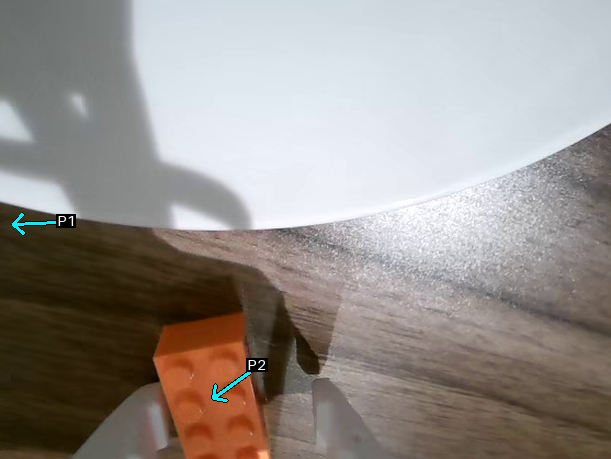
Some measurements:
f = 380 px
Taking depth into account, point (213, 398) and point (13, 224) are 57 mm apart.
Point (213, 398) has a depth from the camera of 79 mm.
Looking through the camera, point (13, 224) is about 75 mm away.
